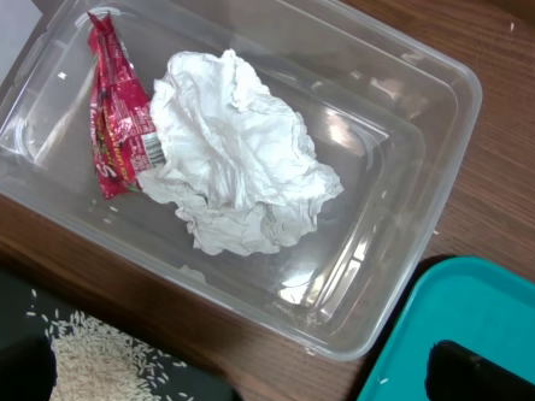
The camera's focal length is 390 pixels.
The red wrapper is how far from the camera? Write numbers in words. Thirty centimetres
From where this photo was taken, how far away is the white tissue? Write numbers in words. Twenty-nine centimetres
The white tissue: how wide? Write numbers in words. Twelve centimetres
The white tissue — how long is it? Write numbers in words. Sixteen centimetres
